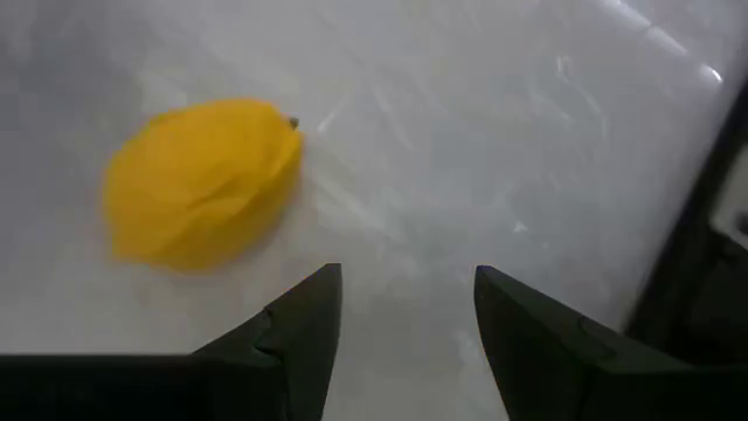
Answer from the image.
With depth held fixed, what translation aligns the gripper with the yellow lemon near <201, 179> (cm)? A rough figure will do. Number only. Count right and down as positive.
-6, -2
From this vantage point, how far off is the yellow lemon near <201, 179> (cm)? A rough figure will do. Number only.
11
